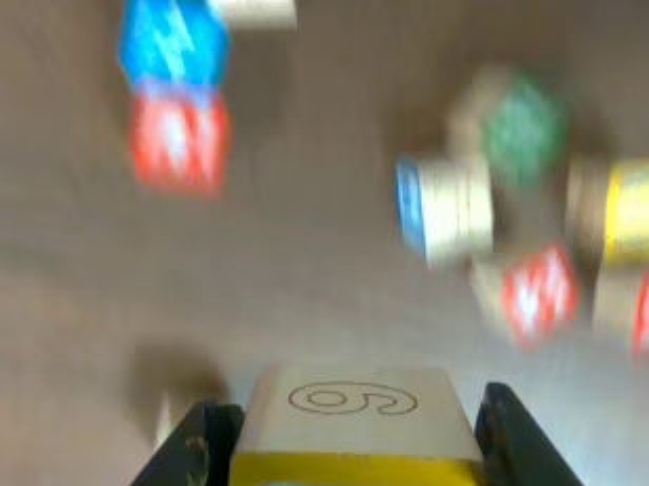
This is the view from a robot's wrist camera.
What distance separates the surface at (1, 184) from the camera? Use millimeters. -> It's roughly 260 millimeters from the lens.
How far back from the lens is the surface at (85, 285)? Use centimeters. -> It's about 27.7 centimeters away.
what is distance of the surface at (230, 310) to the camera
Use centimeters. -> 29.4 centimeters, roughly.
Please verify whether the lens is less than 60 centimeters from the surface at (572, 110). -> yep
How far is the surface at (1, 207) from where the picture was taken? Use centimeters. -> Somewhere near 26.2 centimeters.
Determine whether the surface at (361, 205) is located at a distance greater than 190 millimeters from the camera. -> yep
